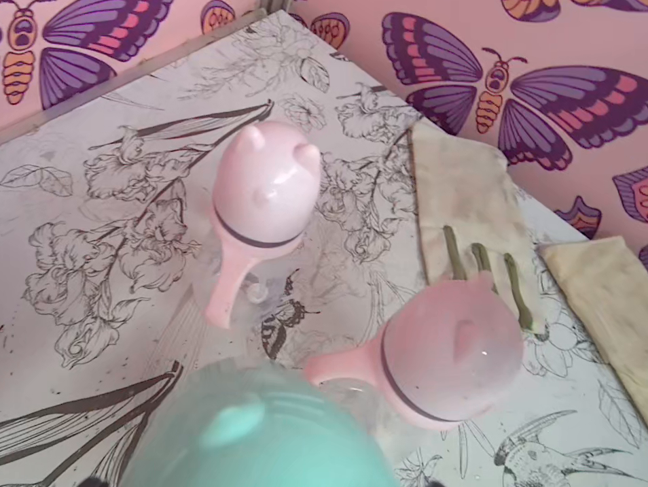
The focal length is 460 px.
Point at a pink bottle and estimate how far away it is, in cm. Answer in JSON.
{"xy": [270, 169], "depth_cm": 26.6}
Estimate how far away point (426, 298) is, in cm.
25.1
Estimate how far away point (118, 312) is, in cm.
39.1
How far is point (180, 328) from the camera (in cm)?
39.5
